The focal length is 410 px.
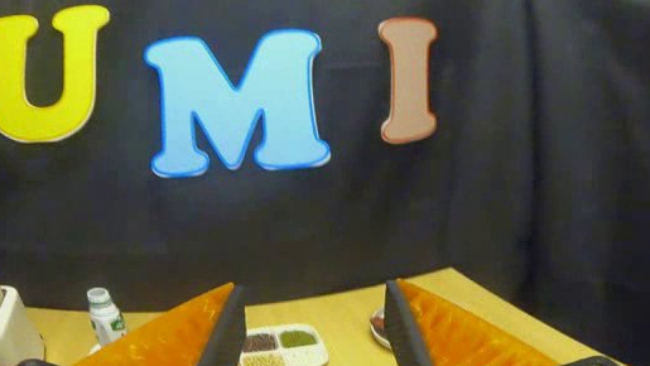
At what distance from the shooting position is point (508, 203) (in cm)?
89.7

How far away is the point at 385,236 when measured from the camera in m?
0.860

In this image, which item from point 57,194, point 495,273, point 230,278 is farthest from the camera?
point 495,273

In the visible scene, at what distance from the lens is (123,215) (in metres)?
0.675

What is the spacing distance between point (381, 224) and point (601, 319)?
1.972 feet

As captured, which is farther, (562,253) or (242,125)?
(562,253)

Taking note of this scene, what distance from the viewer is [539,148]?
0.846m

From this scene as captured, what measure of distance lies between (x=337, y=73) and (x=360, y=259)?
44.1cm

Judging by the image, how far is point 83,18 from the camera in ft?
1.848

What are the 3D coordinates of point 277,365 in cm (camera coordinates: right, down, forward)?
(-7.8, 35.8, 61.9)

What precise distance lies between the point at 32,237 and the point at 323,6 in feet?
2.506

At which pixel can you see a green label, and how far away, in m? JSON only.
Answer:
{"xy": [106, 314], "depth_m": 0.523}

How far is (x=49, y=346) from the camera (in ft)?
1.803

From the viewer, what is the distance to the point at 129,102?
63.1 centimetres

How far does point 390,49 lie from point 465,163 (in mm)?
337

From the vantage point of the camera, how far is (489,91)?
838 millimetres

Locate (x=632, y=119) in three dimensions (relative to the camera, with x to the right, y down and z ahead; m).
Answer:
(0.626, -0.115, 0.640)

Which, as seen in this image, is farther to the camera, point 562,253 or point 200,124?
point 562,253
